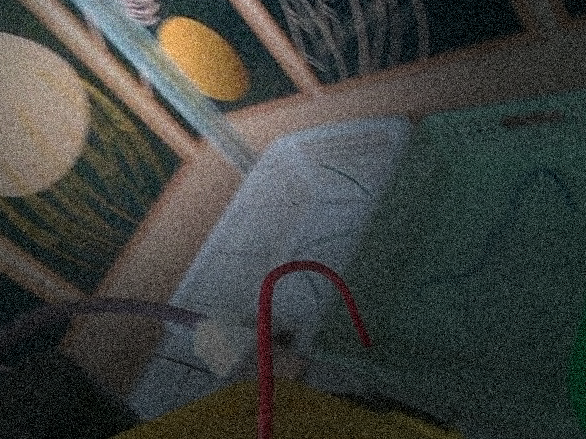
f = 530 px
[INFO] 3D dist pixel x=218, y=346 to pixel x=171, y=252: 77 cm
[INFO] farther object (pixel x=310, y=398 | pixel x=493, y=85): pixel x=493, y=85
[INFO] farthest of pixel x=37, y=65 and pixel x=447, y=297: pixel x=37, y=65
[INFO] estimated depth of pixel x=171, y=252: 95 cm
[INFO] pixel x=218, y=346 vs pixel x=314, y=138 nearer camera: pixel x=218, y=346
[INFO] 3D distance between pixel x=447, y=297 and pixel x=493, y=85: 29 cm
